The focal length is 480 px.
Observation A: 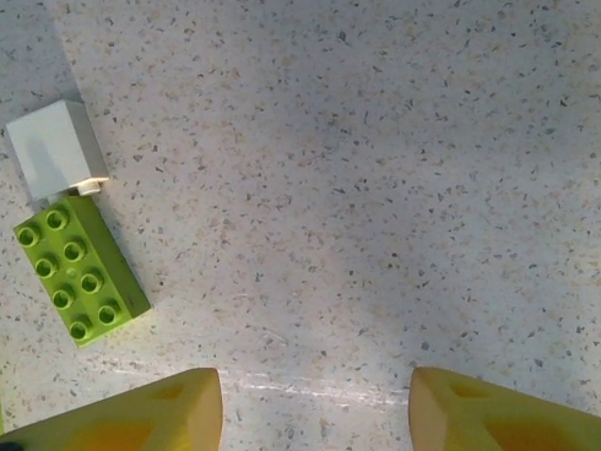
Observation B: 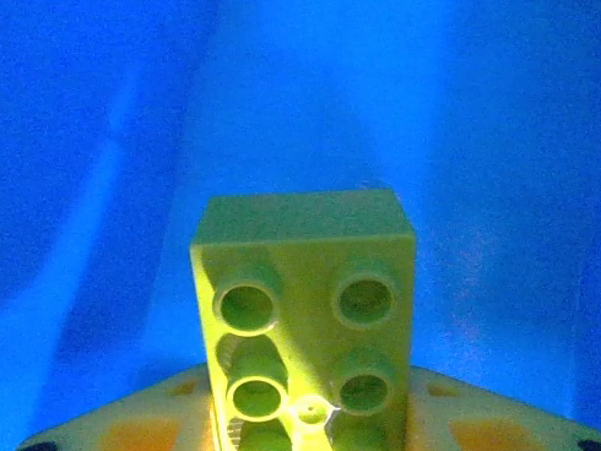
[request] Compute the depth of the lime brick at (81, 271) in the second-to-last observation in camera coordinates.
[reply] It's roughly 21.7 cm from the lens.
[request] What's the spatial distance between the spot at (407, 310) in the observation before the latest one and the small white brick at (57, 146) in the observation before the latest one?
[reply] Close to 17.6 cm.
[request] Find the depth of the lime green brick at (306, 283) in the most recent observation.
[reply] Estimated at 7.1 cm.
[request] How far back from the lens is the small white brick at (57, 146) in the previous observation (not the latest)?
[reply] I'd estimate 21.7 cm.
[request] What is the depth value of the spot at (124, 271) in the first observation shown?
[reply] Roughly 22.9 cm from the viewpoint.
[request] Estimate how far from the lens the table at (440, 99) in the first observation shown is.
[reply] Depth: 20.8 cm.
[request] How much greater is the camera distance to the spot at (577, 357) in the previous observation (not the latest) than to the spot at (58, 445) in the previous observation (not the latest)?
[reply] Close to 14.6 cm.
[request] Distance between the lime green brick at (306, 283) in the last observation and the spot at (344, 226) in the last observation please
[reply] They're about 1.0 cm apart.
